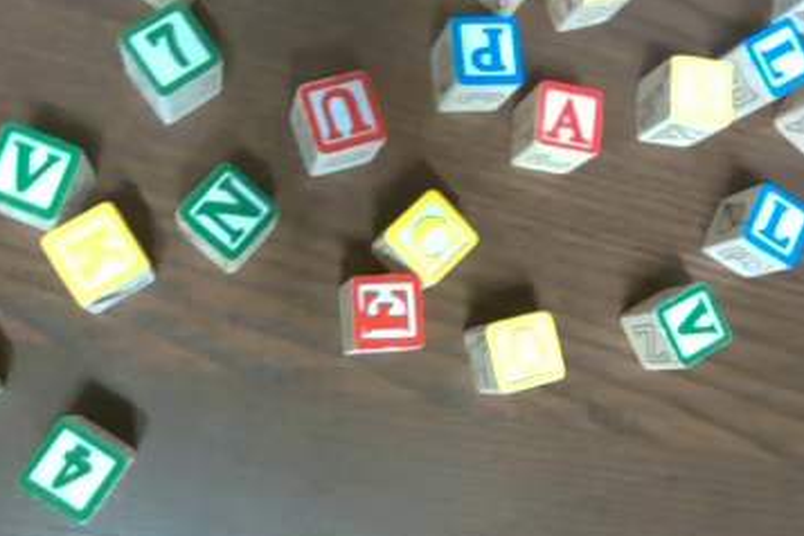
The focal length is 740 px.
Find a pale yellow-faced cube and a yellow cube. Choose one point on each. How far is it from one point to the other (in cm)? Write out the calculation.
Pale yellow-faced cube: at (516, 354), depth ≈ 30.7 cm
Yellow cube: at (431, 237), depth ≈ 30.1 cm
Gap in the image plane ≈ 6.0 cm
Depth gap = 30.7 - 30.1 = 0.6 cm
Distance = √(gap in the image plane² + depth gap²) = √(6.0² + 0.6²) = 6.0 cm
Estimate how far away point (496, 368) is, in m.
0.305
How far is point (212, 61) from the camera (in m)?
0.287
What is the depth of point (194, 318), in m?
0.312
